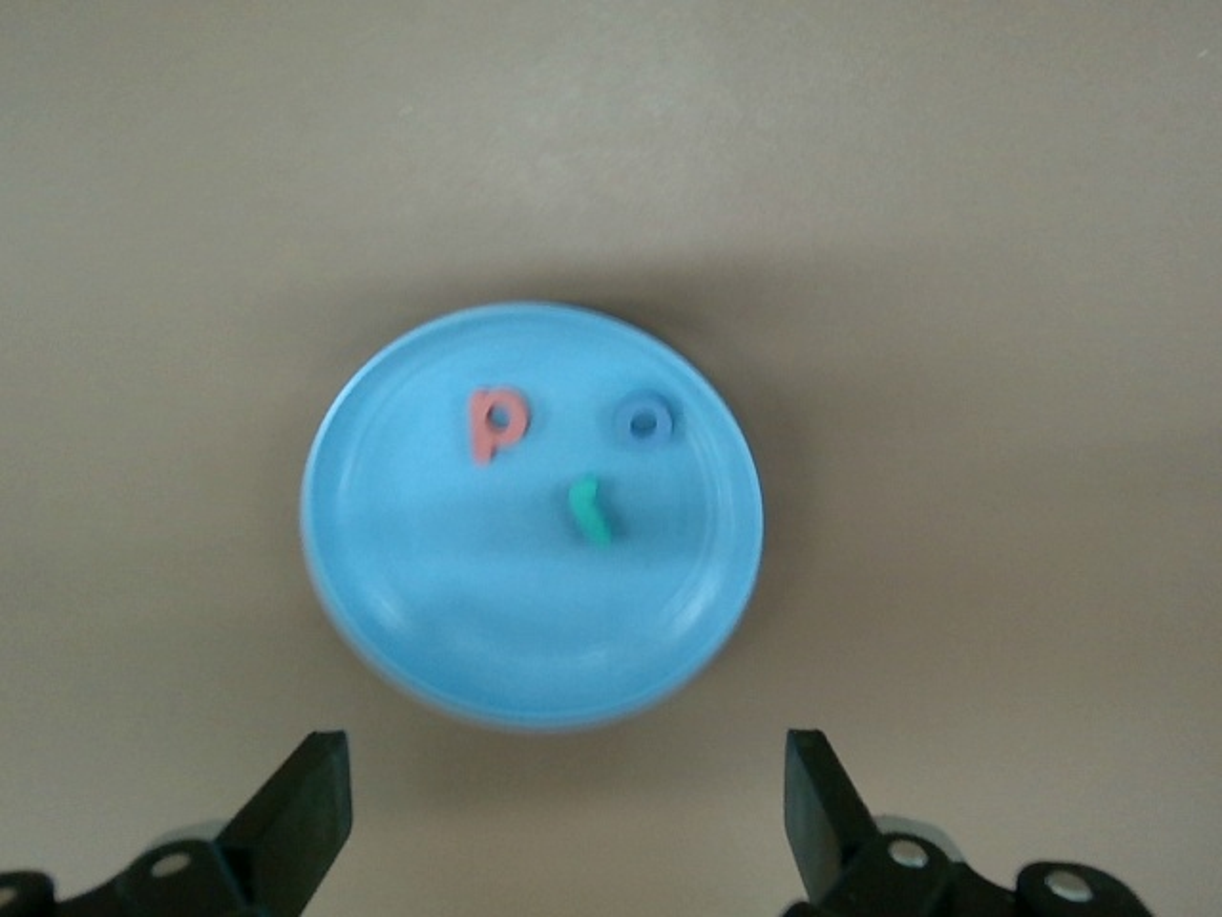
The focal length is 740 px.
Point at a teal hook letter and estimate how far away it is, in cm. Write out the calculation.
Pixel: (592, 512)
Endpoints: (580, 480), (595, 543)
Size in pixels = √((595 − 580)² + (543 − 480)²) = 65 px
Real size ≈ 3.0 cm
Depth = focal length × real size ÷ size in pixels = 740 × 3.0 ÷ 65 = 34.2 cm
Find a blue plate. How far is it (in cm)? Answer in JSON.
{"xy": [459, 593], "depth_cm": 34.9}
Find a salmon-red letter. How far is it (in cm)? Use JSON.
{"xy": [495, 426], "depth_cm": 32.5}
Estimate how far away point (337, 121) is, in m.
0.29
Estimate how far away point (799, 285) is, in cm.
31.1
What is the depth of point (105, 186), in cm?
29.8
